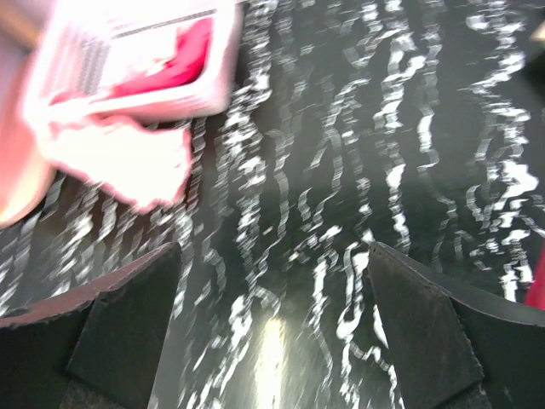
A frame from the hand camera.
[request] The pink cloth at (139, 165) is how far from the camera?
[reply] I'd say 469 mm.
